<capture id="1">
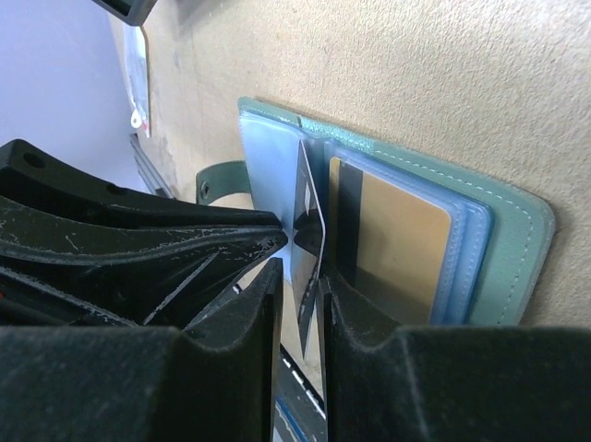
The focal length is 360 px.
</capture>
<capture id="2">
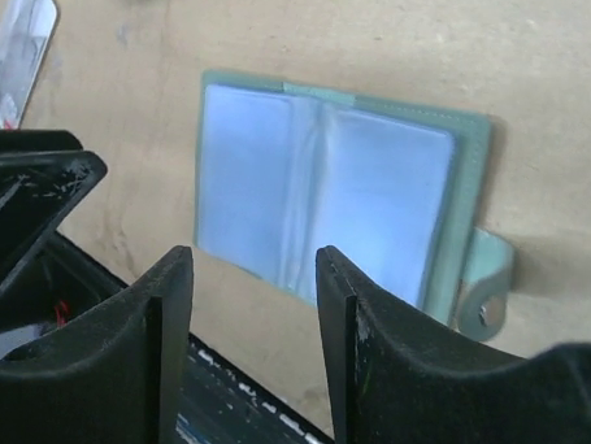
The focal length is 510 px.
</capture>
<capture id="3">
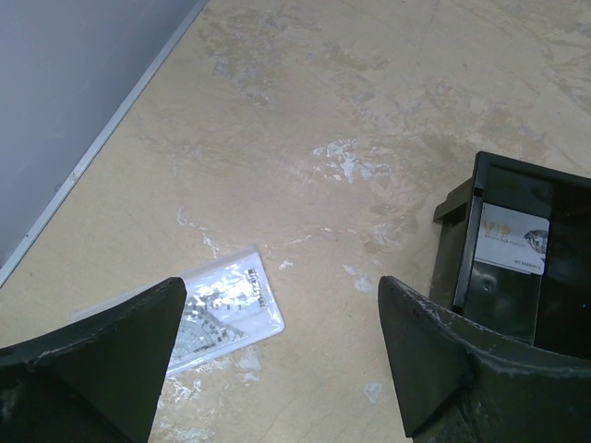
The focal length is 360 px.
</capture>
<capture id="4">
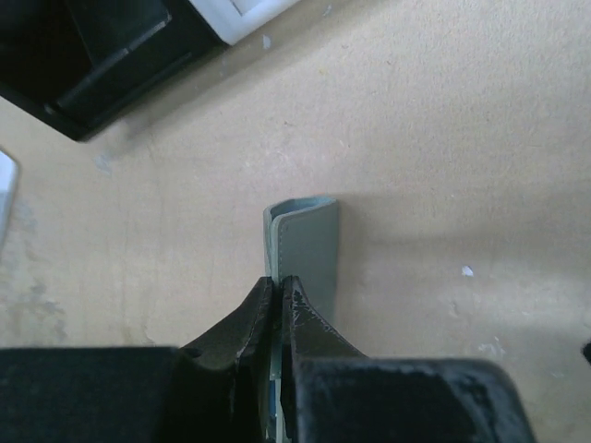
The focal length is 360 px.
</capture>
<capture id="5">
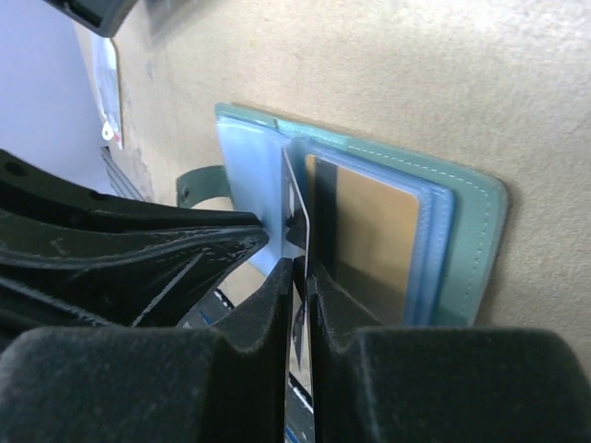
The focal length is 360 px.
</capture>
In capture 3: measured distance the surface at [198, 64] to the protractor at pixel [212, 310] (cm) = 25
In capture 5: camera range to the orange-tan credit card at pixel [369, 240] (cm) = 13
